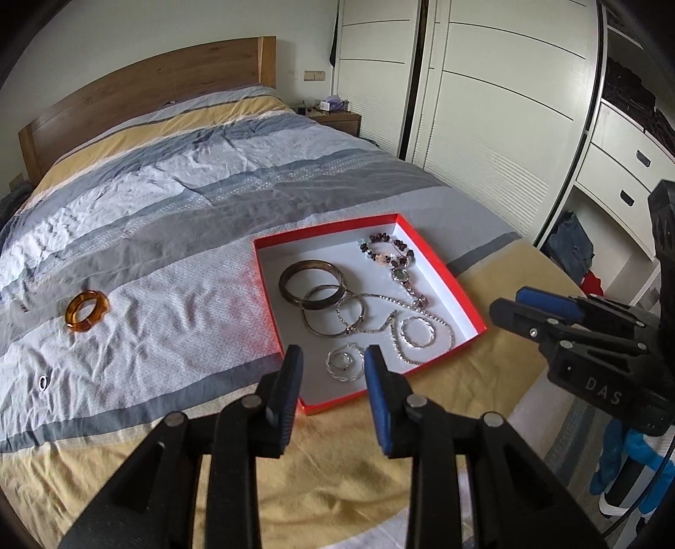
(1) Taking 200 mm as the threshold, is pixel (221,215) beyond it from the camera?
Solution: yes
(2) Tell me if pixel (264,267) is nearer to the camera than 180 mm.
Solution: no
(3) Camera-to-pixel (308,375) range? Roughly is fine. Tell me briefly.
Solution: Estimated at 236 mm.
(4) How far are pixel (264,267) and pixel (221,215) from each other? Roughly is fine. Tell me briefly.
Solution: 164 mm
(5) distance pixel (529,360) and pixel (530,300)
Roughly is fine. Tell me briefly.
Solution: My estimate is 157 mm.
